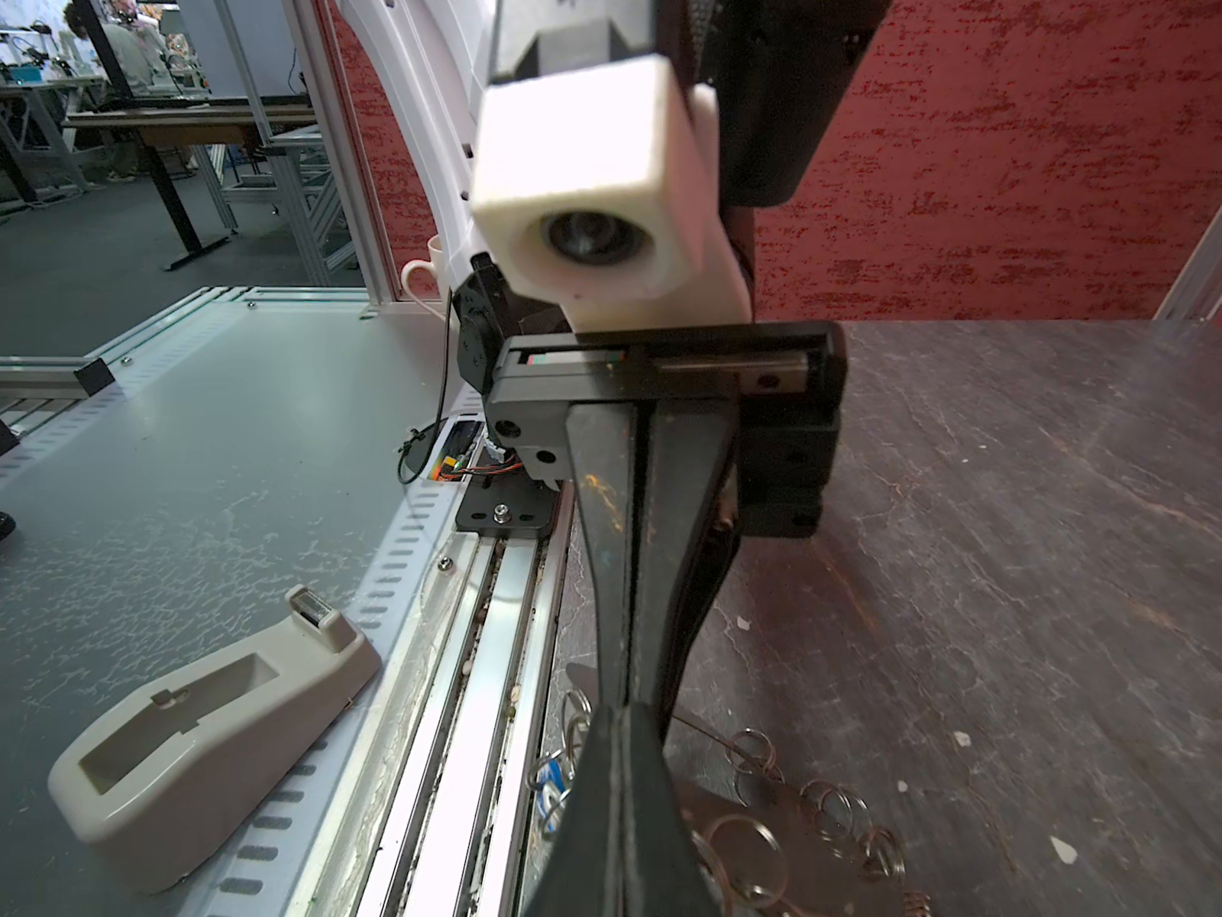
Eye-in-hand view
To get to the tape dispenser, must the blue key move right or left in the picture?
left
With an aperture of 100 mm, is the gripper too narrow for the tape dispenser?
no
